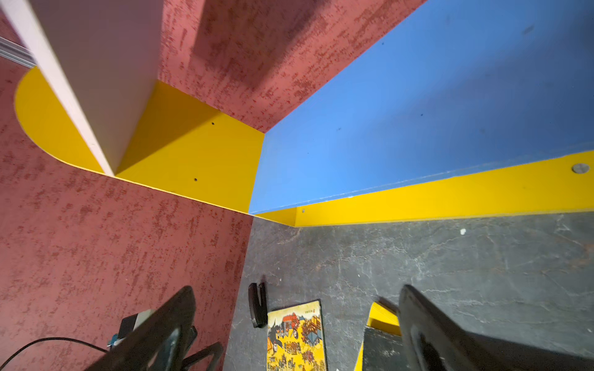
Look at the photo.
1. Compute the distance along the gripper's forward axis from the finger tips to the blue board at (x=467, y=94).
The approach-axis offset between the TCP and the blue board is 4.6 in.
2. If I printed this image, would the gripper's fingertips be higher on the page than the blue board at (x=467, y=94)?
No.
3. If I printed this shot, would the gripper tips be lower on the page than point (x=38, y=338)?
No.
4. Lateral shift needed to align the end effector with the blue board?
The left/right gap between the gripper fingers and the blue board measures 5.6 in right.
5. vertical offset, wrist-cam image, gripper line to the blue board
The vertical component of the blue board's offset from the gripper axis, in the wrist image, is 2.7 in up.
